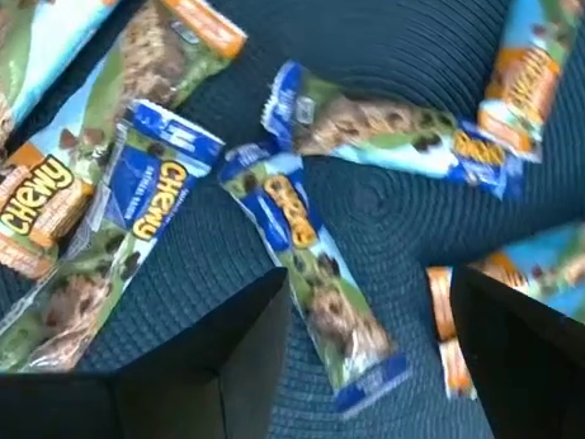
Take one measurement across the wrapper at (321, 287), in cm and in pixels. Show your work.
Physical span ≈ 13.9 cm
Edges: (249, 145), (377, 396)
Span in the image = √((377 − 249)² + (396 − 145)²) = 282 px
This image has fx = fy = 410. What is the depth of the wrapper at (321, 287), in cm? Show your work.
Depth = focal length × physical span ÷ span in the image = 410 × 13.9 ÷ 282 = 20.2 cm
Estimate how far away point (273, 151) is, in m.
0.18
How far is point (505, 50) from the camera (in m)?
0.21
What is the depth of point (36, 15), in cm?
15.7
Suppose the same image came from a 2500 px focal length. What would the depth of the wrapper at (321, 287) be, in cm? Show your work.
Depth = focal length × physical span ÷ span in the image = 2500 × 13.9 ÷ 282 = 123.2 cm
